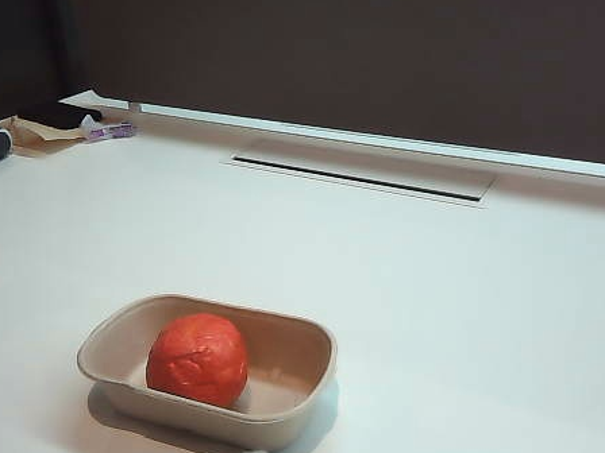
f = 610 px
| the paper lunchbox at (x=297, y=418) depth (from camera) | 39.5 centimeters |
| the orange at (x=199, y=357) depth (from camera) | 41.3 centimeters |
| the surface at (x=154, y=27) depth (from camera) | 104.4 centimeters |
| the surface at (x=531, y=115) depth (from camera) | 81.8 centimeters |
